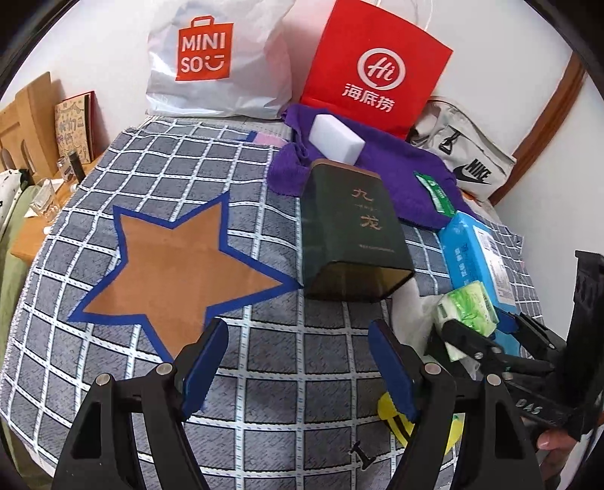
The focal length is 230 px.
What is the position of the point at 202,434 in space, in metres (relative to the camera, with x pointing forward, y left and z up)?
(0.116, 0.066, -0.118)

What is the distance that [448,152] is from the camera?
38.2 centimetres

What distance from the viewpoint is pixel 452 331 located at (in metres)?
0.137

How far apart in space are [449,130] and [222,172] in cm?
46.5

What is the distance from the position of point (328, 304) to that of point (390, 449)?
14.6cm

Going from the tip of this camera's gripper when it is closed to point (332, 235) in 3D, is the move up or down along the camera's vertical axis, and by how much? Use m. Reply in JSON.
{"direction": "up", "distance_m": 0.053}

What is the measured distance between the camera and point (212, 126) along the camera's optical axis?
29.1 centimetres

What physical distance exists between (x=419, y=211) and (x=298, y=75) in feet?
1.093

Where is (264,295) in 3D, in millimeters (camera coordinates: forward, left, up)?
(185, 27, -27)

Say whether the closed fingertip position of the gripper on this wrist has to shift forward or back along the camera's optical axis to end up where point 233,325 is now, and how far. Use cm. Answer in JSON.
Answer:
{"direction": "forward", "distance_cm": 3.5}

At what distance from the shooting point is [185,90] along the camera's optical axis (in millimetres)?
245

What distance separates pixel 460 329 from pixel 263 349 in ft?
0.478

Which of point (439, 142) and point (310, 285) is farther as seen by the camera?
point (439, 142)

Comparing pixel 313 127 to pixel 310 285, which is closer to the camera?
pixel 310 285

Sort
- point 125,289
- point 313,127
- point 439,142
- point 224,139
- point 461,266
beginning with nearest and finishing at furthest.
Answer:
point 125,289, point 461,266, point 224,139, point 313,127, point 439,142

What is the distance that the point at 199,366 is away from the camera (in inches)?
2.95

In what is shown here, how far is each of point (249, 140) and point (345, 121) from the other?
7.16 inches

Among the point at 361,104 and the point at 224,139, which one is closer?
the point at 224,139

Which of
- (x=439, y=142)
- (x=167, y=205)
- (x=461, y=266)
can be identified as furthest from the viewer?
(x=439, y=142)

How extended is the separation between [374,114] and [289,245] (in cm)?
33.2

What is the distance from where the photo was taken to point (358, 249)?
0.156m

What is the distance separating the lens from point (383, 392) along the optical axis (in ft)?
0.542

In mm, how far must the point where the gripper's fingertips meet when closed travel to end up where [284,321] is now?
51

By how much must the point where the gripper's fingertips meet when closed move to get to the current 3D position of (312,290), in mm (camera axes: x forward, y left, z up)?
(54, -12, 12)

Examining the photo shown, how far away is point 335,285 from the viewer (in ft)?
0.580

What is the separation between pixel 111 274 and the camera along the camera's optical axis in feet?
0.493

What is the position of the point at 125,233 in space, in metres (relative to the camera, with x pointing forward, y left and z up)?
(0.172, 0.162, 0.027)
